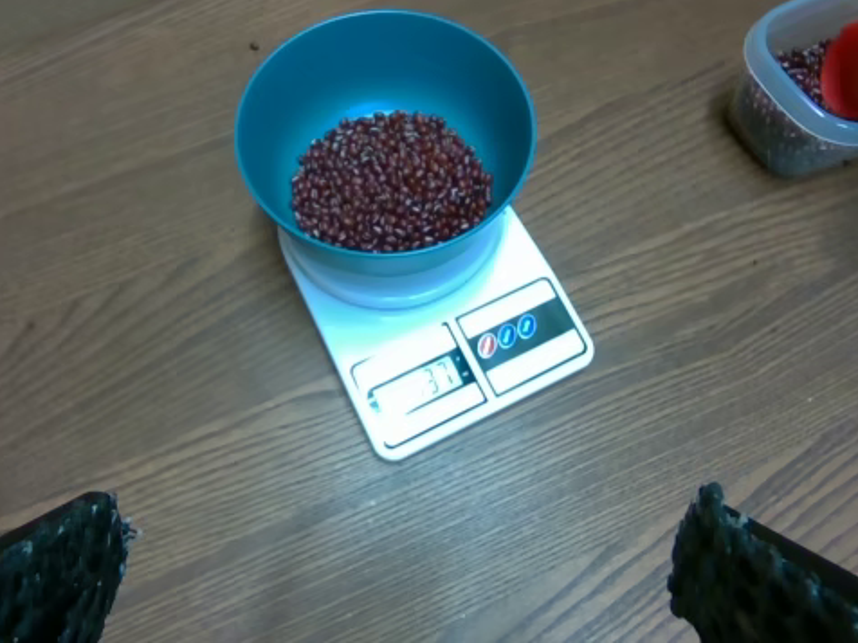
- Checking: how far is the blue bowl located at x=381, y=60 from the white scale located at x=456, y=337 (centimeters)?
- It comes to 18.5 cm.
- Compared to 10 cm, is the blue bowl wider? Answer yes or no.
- Yes.
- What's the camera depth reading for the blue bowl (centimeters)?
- About 37.7 cm.
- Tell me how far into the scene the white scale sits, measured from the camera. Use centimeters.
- Roughly 36.7 cm.
